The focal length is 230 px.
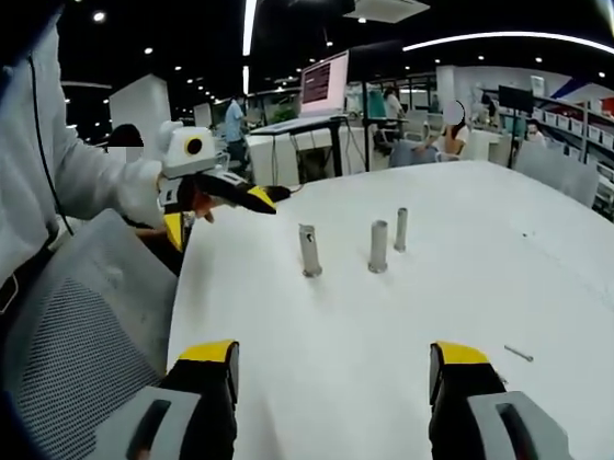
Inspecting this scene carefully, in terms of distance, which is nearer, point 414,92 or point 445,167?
point 445,167

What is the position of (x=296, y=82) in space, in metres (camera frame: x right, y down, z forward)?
(-0.320, -3.640, 4.894)

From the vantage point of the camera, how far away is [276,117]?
106.95 inches

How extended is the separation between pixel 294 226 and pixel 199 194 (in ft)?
0.597

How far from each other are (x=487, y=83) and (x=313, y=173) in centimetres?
475.3

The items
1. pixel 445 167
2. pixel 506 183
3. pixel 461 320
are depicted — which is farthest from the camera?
pixel 445 167

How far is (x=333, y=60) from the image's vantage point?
662 mm

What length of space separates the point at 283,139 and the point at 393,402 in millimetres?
2021

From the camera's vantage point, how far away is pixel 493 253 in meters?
0.271

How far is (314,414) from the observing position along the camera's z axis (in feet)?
0.456

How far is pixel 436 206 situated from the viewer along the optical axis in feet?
1.413

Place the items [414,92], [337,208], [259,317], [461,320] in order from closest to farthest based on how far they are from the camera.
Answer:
1. [461,320]
2. [259,317]
3. [337,208]
4. [414,92]

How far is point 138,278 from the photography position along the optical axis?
10.52 inches

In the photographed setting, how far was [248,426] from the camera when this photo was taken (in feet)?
0.431

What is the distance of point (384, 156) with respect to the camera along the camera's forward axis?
3106 mm

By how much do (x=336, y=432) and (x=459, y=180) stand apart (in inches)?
27.76

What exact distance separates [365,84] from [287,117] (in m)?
1.320

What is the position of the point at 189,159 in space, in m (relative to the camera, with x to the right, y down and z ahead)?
(-0.158, -0.096, 0.273)

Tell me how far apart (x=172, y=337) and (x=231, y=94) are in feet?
20.054

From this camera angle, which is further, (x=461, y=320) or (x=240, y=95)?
(x=240, y=95)

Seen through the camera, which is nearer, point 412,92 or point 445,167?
point 445,167

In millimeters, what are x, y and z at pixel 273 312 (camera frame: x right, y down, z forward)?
(-38, 92, 247)

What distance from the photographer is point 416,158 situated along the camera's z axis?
1.824m
